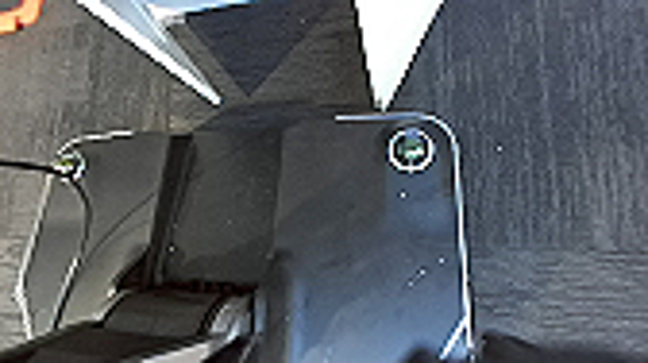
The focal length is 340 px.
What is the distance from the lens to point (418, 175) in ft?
1.377

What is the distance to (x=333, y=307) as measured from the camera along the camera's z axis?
15.87 inches

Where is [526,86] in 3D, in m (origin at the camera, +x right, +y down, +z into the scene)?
(0.422, -0.195, 0.668)

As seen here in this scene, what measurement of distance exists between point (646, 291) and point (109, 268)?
87.3 centimetres

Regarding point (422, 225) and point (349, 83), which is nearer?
point (422, 225)

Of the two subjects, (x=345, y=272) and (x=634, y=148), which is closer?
(x=345, y=272)

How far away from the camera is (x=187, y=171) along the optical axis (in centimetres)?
55.2

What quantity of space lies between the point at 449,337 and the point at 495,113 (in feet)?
1.593

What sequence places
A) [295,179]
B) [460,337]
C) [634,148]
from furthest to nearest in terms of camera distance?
[634,148] → [295,179] → [460,337]

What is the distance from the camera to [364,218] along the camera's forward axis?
0.423 m

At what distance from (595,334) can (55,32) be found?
4.901 ft

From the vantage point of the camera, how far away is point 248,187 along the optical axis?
1.688ft

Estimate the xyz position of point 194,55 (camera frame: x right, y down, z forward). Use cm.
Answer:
(-30.7, -32.8, 85.7)

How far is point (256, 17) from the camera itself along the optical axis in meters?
0.830

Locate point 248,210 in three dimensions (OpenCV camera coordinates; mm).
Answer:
(-98, 38, 499)

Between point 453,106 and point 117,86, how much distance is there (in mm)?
848

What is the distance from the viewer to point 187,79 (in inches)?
24.93

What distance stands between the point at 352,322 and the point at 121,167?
42.8 centimetres

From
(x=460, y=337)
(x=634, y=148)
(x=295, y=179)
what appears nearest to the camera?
(x=460, y=337)

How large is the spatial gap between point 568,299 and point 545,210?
0.522 ft

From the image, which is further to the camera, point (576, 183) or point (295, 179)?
point (576, 183)

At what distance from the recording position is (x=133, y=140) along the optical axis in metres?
0.550

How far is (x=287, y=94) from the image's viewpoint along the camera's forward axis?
782mm
